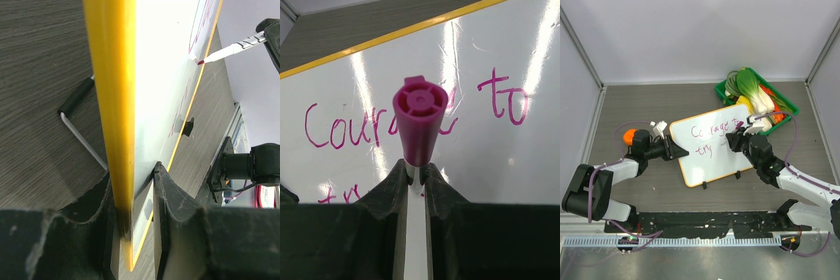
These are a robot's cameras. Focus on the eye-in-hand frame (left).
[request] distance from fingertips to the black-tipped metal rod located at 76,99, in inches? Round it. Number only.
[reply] 4
